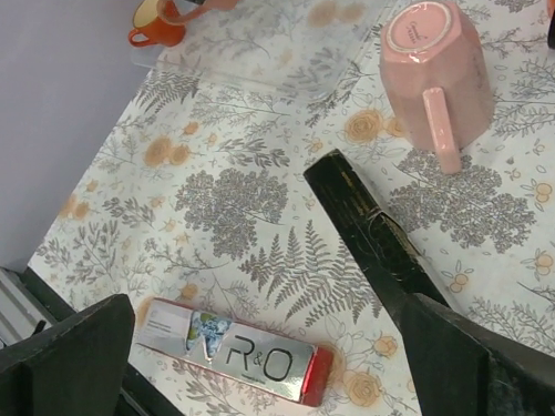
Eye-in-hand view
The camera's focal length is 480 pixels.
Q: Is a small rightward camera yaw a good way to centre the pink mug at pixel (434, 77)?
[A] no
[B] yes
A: [B] yes
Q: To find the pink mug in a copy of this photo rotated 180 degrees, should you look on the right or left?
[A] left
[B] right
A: [A] left
